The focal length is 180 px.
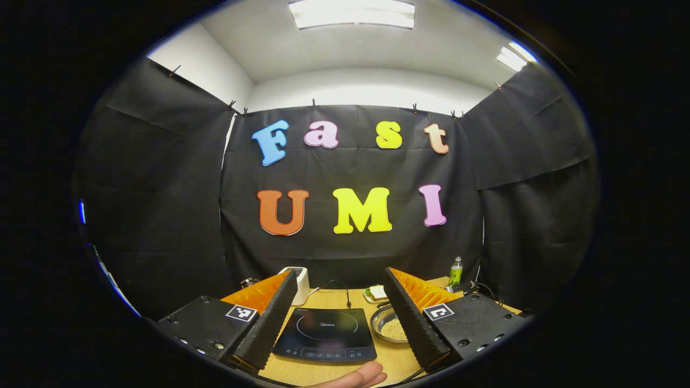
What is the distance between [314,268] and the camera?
893 millimetres

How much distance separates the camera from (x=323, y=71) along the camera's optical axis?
5.817 ft

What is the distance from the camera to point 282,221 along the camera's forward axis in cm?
94.0

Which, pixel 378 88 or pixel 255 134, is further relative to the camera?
pixel 378 88

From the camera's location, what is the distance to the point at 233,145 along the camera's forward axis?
38.47 inches

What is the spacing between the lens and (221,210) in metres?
0.877

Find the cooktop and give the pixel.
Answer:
[323, 334]

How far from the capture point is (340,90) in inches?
63.64

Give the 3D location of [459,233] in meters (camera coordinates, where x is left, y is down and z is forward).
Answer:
(-0.743, 0.265, 0.904)

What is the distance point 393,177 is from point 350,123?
1.763ft

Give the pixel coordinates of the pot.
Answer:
(389,326)

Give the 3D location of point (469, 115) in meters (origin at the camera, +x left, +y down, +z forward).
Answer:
(-1.122, -0.823, 1.068)

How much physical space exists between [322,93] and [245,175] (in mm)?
1411

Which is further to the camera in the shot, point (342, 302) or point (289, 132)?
point (289, 132)

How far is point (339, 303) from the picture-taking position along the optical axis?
2.096ft

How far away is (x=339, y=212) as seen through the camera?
0.980 m

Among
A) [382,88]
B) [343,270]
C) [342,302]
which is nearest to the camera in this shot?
[342,302]

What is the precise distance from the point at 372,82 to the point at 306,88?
0.806 m

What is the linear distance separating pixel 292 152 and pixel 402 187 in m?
0.738
